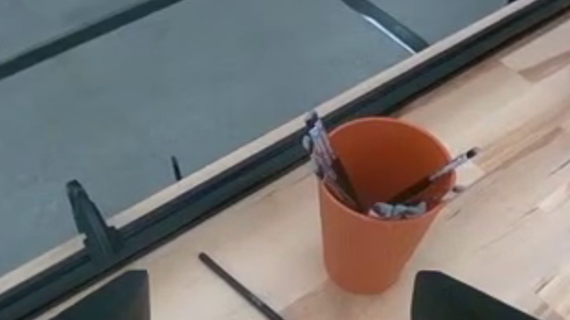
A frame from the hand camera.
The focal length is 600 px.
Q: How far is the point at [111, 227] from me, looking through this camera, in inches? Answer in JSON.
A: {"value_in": 16.6}
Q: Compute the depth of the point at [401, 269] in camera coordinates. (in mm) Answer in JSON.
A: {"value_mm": 409}
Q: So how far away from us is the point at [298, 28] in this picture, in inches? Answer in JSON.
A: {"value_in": 80.2}
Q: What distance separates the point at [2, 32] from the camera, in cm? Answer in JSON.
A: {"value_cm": 201.1}
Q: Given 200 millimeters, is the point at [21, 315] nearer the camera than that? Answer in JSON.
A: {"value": false}
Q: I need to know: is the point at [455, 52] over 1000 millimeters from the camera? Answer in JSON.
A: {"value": false}
